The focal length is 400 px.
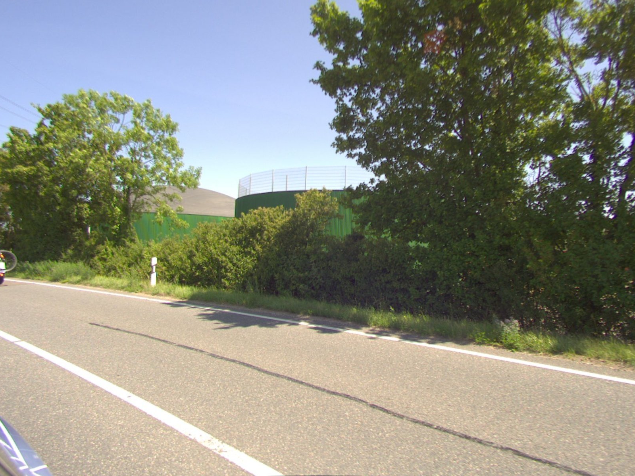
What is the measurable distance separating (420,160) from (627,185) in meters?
4.01

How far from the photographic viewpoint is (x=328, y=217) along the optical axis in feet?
38.1

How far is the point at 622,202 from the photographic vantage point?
6653 millimetres

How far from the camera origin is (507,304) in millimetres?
7373

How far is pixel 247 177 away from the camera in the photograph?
2859cm

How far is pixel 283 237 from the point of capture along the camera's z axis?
11.6m

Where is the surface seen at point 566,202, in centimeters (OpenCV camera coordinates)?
(439, -61, 692)

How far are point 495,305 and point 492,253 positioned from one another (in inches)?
38.5

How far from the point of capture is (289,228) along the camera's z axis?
1151 centimetres

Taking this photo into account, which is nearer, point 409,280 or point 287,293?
point 409,280

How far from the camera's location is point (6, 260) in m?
13.1

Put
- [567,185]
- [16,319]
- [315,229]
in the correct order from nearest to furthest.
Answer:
1. [16,319]
2. [567,185]
3. [315,229]

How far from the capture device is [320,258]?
33.8ft

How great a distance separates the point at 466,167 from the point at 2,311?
1044 centimetres

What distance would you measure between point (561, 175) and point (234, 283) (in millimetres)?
8836

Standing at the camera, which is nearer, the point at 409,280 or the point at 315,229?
the point at 409,280

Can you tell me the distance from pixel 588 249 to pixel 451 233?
96.6 inches

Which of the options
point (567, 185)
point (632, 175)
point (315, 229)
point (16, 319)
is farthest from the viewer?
point (315, 229)

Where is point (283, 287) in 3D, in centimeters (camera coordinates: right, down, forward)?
(-92, 129, 1066)

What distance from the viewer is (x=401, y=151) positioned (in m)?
9.30

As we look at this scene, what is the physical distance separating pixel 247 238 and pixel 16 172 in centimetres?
1360

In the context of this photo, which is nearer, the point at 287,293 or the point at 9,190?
the point at 287,293

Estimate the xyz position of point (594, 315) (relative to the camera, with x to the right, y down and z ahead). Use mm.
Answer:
(4606, 1254, 6551)
